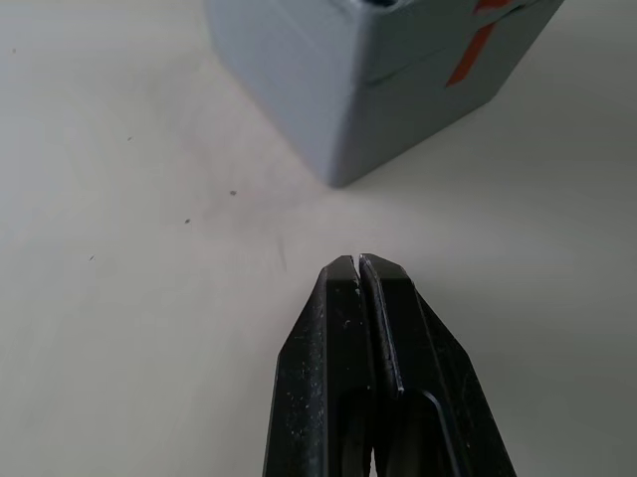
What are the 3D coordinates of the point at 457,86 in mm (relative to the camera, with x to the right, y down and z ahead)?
(38, -42, 109)

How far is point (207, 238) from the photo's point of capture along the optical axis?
108 mm

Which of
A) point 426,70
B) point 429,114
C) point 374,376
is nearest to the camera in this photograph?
point 374,376

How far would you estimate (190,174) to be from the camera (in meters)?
0.12

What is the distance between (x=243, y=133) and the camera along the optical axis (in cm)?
12.5

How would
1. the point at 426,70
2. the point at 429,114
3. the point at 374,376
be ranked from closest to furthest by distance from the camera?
the point at 374,376 → the point at 426,70 → the point at 429,114

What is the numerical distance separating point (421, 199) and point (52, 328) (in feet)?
0.35

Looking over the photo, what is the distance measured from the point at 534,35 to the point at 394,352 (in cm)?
10.4

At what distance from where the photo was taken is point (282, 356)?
0.212 feet

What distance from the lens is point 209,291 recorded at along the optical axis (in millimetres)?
102

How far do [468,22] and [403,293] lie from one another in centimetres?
6.0

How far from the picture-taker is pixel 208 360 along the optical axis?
9.4 centimetres

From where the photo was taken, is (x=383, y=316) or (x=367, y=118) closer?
(x=383, y=316)

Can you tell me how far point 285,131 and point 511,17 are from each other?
0.07 meters

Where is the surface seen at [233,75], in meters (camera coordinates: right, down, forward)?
(-0.030, -0.056, 0.133)

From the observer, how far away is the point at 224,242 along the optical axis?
108 mm

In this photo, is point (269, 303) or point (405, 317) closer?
point (405, 317)

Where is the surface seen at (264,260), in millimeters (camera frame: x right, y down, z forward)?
(-15, 6, 107)

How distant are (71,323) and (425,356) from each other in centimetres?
8.6

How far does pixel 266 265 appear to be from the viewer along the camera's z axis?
10.7cm

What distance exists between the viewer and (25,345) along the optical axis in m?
0.09

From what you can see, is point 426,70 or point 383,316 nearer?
point 383,316
